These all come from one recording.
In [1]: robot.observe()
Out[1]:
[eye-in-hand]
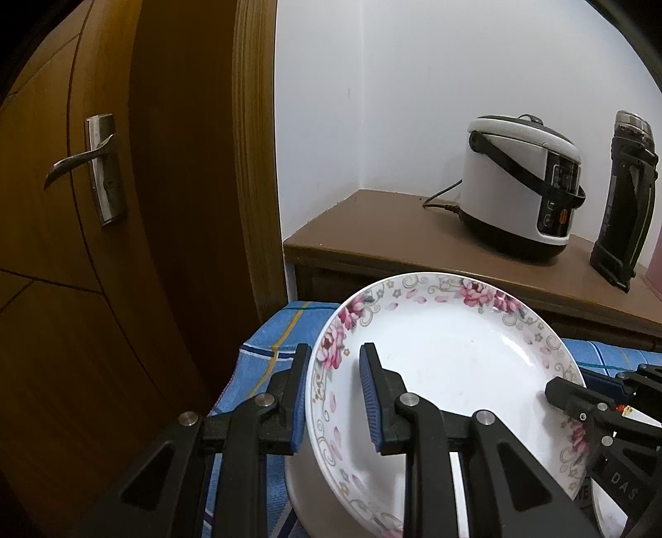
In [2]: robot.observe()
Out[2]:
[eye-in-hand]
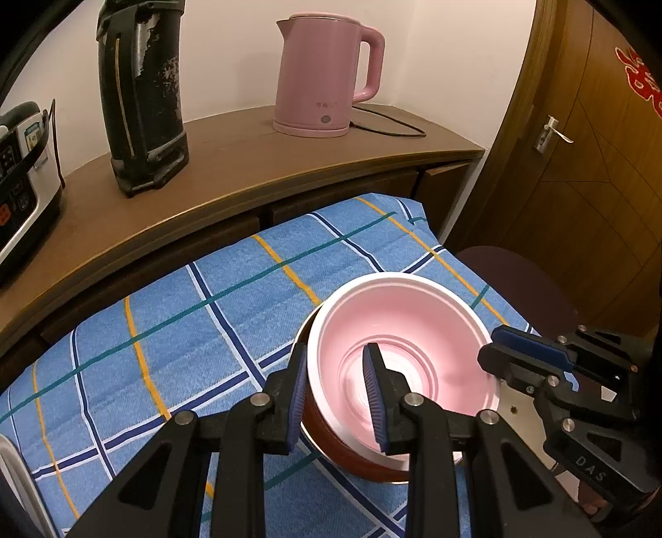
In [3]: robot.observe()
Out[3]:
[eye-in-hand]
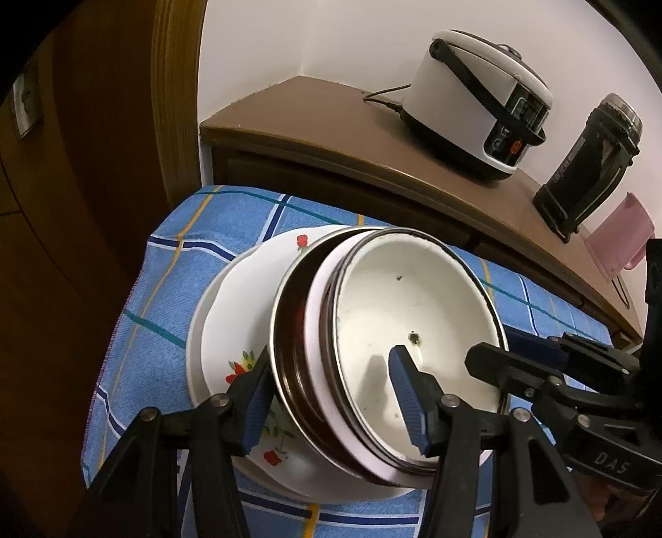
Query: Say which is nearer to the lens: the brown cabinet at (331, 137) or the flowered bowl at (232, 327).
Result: the flowered bowl
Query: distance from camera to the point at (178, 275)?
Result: approx. 17 centimeters
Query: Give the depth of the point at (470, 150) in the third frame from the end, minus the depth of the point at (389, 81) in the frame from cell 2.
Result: -37 centimeters
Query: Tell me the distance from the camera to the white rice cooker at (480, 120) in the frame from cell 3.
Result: approx. 22 centimeters
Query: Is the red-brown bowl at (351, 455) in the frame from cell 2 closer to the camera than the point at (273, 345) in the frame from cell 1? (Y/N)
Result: Y
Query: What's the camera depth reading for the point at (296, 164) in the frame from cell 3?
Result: approx. 26 centimeters
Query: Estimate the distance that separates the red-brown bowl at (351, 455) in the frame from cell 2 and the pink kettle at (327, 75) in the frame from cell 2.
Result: approx. 46 centimeters
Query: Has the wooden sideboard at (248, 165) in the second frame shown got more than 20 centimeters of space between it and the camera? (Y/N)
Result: Y
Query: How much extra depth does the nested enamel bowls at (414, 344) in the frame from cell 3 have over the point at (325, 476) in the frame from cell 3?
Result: approx. 5 centimeters
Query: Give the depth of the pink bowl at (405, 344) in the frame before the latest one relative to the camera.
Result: approx. 18 centimeters
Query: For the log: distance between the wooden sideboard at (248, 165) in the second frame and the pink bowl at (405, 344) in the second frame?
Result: approx. 28 centimeters
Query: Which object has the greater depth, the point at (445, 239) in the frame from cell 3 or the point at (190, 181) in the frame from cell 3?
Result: the point at (445, 239) in the frame from cell 3
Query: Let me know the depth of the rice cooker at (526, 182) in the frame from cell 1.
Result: approx. 23 centimeters
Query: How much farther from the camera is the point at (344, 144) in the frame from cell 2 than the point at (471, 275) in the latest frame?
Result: 24 centimeters
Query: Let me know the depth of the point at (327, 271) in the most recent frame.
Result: approx. 9 centimeters
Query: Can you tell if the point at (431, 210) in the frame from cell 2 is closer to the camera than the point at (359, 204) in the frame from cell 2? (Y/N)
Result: N
